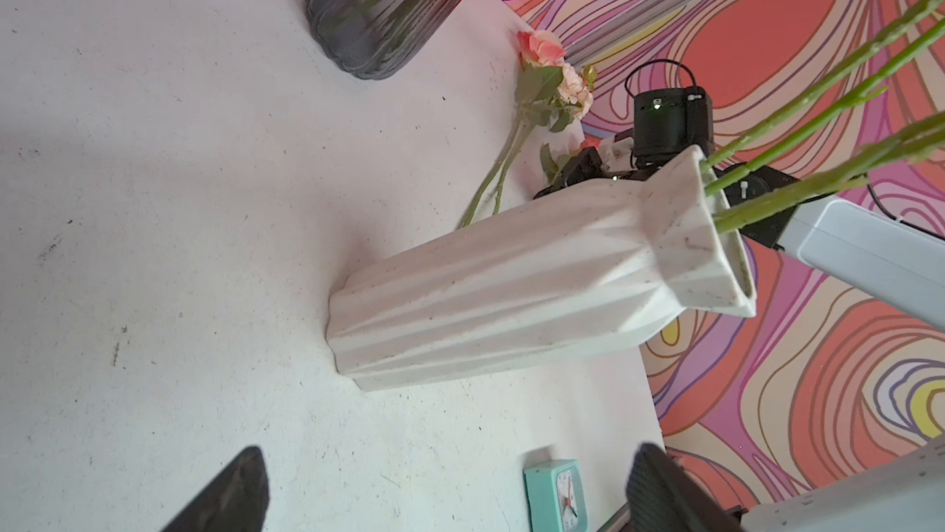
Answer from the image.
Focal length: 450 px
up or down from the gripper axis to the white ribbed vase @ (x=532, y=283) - down
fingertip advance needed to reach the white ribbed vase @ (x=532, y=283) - 112 mm
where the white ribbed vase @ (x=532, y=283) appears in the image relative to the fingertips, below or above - above
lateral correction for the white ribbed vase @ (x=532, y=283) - right
